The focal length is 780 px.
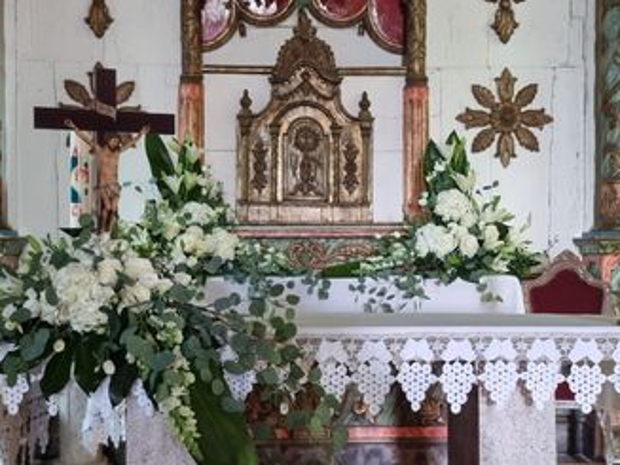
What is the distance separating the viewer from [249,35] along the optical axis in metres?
5.80

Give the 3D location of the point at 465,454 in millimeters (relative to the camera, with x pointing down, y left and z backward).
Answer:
(717, -501, -2486)

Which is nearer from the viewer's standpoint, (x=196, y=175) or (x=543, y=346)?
(x=543, y=346)

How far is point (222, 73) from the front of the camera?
5.75 metres

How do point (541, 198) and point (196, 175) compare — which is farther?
point (541, 198)

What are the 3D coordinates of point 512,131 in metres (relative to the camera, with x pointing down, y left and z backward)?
(-0.73, -1.48, -5.75)

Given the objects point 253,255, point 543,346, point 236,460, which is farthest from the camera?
point 253,255

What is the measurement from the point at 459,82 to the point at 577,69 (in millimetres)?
865

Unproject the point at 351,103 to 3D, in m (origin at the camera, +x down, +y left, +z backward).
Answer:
(-0.95, -0.30, -5.80)

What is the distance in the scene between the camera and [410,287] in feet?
11.0

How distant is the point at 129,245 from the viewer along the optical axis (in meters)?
2.07

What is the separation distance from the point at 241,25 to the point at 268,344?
169 inches

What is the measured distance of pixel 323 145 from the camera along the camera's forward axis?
224 inches

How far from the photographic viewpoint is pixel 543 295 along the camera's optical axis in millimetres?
5239

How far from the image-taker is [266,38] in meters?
5.80

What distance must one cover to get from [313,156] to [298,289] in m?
2.24

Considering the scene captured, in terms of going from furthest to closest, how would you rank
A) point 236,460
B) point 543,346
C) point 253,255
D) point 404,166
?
point 404,166 > point 253,255 > point 543,346 > point 236,460

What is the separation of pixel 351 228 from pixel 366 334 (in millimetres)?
3437

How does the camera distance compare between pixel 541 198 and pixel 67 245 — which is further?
pixel 541 198

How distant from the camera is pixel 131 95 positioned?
224 inches

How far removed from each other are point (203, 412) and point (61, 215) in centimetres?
409

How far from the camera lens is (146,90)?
5704 mm

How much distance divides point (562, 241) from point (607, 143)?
76 centimetres
